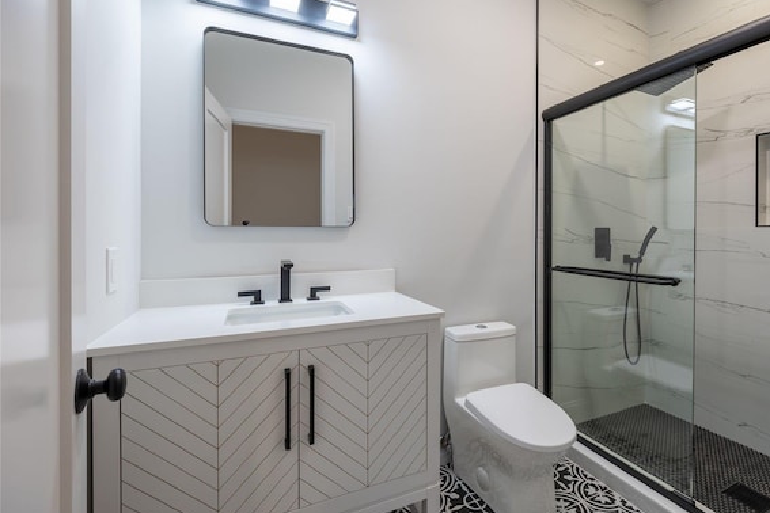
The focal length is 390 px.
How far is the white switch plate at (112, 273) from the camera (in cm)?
117.2
